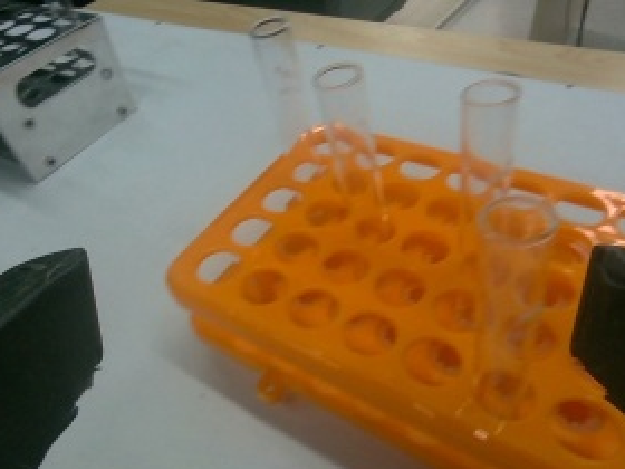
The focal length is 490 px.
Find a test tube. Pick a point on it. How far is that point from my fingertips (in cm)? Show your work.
Where the fingertips would meet: at (339, 295), depth: about 11.2 cm
Test tube: at (273, 39), depth: about 17.6 cm
Forward = object depth - fingertip depth = 17.6 - 11.2 = 6.4 cm
Right of the fingertips: about -1.9 cm
Down from the fingertips: about -9.0 cm
Distance = sqrt(forward^2 + right^2 + down^2) = sqrt(6.4^2 + (-1.9)^2 + (-9.0)^2) = 11.2 cm
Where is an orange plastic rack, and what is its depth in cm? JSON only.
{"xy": [335, 304], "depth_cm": 17.4}
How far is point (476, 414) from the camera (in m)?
0.141
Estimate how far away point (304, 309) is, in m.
0.176
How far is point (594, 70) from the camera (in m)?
0.378
